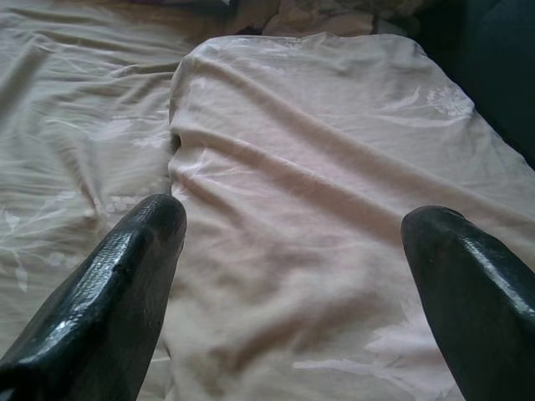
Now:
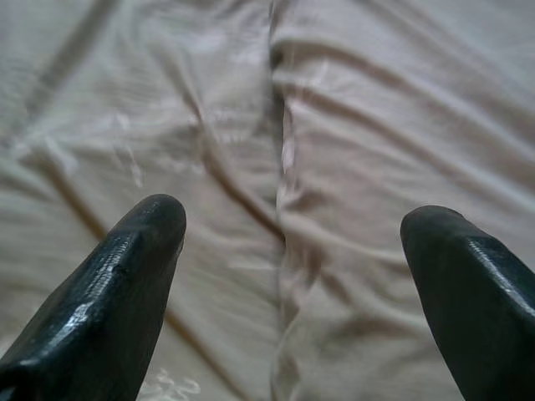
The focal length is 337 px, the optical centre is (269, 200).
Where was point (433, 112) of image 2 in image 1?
[304, 188]
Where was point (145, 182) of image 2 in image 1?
[30, 284]
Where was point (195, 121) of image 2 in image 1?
[91, 211]
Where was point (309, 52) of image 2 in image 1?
[196, 137]
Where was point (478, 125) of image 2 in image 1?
[344, 196]
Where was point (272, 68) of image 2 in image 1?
[173, 149]
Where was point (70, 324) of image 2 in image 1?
on the gripper
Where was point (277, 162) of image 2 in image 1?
hidden
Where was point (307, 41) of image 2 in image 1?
[194, 127]
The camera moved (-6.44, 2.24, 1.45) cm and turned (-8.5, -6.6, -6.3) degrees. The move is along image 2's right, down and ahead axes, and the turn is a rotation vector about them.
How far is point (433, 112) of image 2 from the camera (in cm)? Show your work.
Same point in image 1: (304, 188)
Lens distortion: small
Corrected for the turn = (304, 188) rotated by (8.5, 6.6, 6.3) degrees = (349, 143)
Parallax in x = 349 − 433 = -84 px
Pixels from centre = 349 − 269 = 80 px
Depth = (focal length × move right − pixels from centre × move ahead) ÷ parallax = (337 × (-6.44) − 80 × 1.45) ÷ (-84) = (-2170.28 − 116) ÷ (-84) = -2286.28 ÷ (-84) = 27.2 cm
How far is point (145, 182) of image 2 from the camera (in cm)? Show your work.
Same point in image 1: (30, 284)
Lens distortion: small
Corrected for the turn = (30, 284) rotated by (8.5, 6.6, 6.3) degrees = (84, 206)
Parallax in x = 84 − 145 = -61 px
Pixels from centre = 84 − 269 = -185 px
Depth = (focal length × move right − pixels from centre × move ahead) ÷ parallax = (337 × (-6.44) − (-185) × 1.45) ÷ (-61) = (-2170.28 − (-268.25)) ÷ (-61) = -1902.03 ÷ (-61) = 31.2 cm
